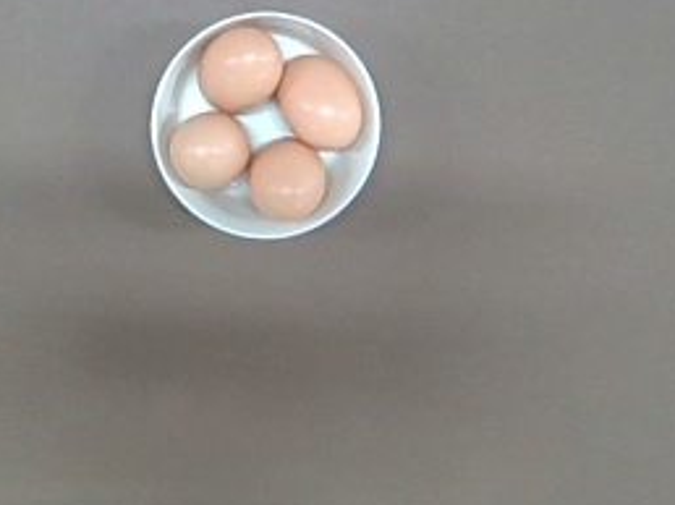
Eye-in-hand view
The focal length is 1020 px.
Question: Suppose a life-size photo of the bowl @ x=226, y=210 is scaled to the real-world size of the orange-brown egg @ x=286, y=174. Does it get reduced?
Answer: yes

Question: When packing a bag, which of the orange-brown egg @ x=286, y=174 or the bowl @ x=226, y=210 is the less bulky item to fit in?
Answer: the orange-brown egg

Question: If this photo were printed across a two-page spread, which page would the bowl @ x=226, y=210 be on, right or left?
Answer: left

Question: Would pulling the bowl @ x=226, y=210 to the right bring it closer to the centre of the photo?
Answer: yes

